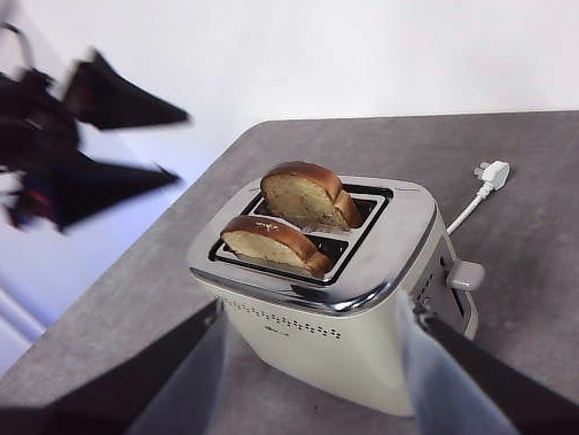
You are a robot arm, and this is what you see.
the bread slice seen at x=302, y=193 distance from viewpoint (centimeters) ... 50
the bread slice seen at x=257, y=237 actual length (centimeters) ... 10
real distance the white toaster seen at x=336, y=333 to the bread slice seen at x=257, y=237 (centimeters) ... 11
